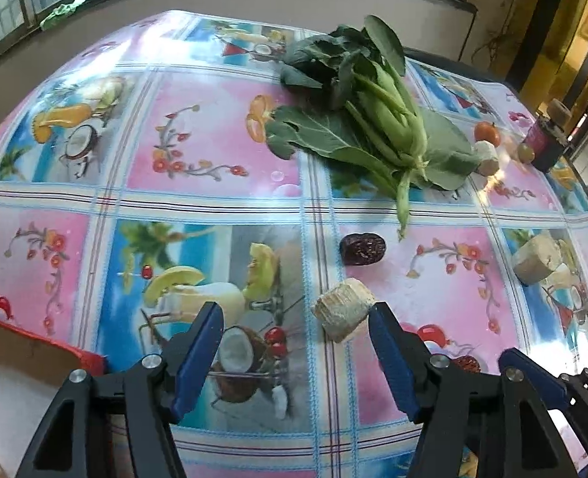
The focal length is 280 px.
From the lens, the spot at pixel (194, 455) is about 0.098m away.
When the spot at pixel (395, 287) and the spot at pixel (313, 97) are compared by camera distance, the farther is the spot at pixel (313, 97).
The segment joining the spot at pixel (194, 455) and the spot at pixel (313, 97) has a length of 0.262m.
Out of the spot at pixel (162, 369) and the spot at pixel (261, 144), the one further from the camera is the spot at pixel (261, 144).
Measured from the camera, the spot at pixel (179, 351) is 0.079m away.
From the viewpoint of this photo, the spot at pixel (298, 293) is 0.145m away.
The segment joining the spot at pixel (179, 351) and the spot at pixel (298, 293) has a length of 0.077m.
